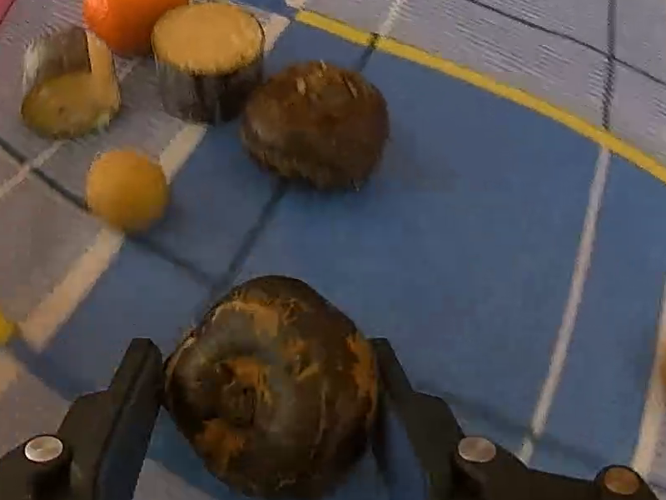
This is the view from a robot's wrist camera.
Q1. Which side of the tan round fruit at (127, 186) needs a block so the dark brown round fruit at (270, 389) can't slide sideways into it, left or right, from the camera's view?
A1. Right.

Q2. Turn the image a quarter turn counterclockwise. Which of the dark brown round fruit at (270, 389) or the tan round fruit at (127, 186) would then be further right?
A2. The dark brown round fruit.

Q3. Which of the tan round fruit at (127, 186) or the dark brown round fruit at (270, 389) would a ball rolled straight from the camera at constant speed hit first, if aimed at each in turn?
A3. The dark brown round fruit.

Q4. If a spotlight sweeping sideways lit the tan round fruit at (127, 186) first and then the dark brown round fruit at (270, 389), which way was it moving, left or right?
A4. Right.

